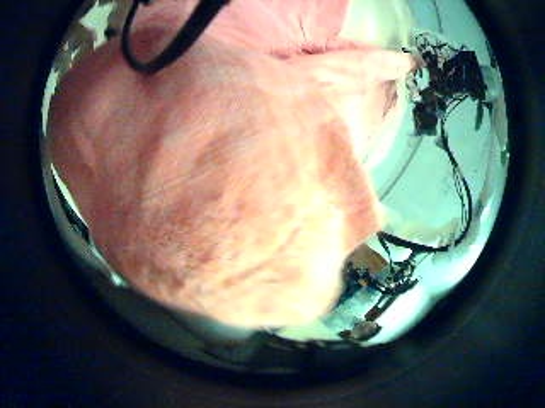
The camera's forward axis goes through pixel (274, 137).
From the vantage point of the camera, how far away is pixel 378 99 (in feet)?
0.744

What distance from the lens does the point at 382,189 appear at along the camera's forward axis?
1020mm

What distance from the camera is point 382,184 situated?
101.7cm
